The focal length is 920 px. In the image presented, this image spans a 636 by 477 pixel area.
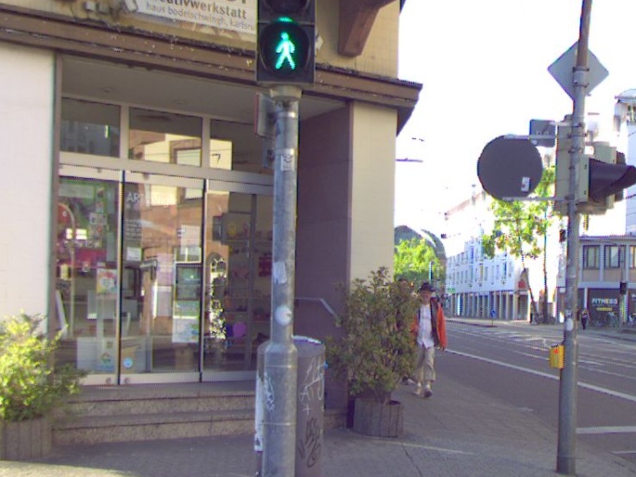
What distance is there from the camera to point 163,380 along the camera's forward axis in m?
9.57

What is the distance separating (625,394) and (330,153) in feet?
27.8

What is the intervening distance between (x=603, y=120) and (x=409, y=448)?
240 ft

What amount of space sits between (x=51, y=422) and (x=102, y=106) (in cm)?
462

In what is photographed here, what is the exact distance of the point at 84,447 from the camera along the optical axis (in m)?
7.46

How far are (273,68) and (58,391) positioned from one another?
395 cm

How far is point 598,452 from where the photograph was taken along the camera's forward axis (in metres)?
9.56

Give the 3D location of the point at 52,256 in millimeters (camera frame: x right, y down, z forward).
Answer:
(-2575, 181, 9138)

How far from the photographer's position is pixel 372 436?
864 centimetres

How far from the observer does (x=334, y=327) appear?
30.8 feet

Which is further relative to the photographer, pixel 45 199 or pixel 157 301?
pixel 157 301

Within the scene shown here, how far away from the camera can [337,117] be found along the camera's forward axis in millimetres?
9526

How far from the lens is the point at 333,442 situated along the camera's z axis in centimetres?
814

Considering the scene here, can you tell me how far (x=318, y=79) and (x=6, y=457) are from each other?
4393 mm

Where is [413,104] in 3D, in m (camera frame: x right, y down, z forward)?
(1.06, -1.40, 10.12)

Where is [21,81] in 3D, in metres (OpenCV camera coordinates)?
(-2.41, -1.23, 7.77)

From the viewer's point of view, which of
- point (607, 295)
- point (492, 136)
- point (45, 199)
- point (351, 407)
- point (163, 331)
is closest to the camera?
point (45, 199)

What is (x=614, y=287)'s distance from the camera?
65.9 m

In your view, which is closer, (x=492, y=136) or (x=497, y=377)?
(x=492, y=136)

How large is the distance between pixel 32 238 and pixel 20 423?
150cm

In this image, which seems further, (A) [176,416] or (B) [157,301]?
(B) [157,301]

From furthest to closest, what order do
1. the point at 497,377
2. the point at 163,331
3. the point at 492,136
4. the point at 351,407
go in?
the point at 497,377, the point at 163,331, the point at 351,407, the point at 492,136

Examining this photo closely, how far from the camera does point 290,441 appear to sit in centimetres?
820
